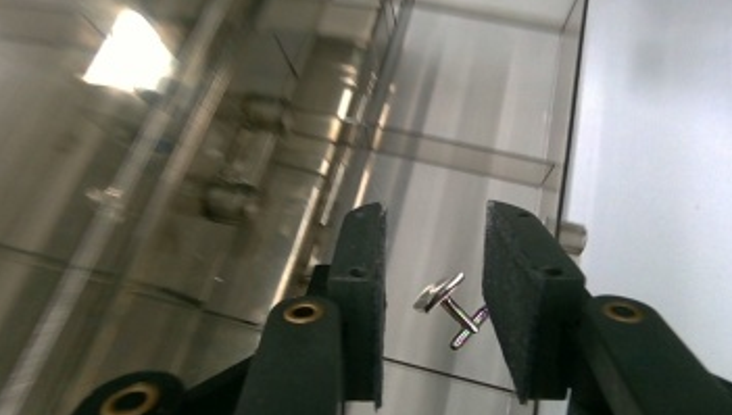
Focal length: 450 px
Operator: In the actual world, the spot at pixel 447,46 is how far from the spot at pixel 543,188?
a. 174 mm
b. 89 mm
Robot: b
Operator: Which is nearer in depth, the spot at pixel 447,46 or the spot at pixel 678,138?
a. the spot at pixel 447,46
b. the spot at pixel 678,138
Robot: b
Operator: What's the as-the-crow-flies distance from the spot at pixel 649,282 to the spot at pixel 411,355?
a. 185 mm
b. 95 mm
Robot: b
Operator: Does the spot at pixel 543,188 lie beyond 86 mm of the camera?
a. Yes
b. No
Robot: a
